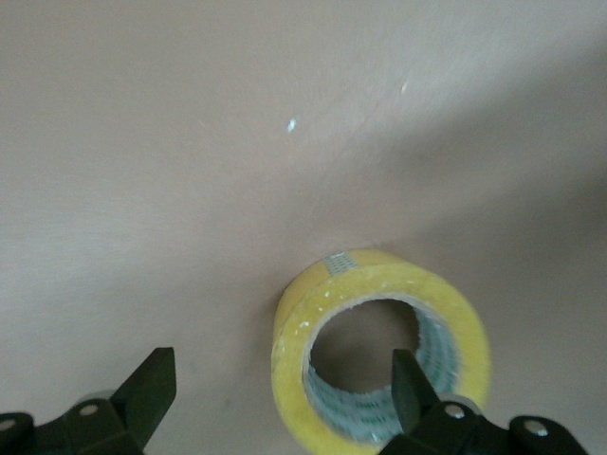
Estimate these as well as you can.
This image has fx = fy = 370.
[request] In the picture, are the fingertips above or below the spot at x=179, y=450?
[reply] Above
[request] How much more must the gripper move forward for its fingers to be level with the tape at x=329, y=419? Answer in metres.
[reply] About 0.016 m
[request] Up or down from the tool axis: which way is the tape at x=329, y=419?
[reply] Down
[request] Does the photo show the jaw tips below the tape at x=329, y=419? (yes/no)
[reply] No
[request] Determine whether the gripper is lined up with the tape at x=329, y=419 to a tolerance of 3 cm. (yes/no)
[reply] No
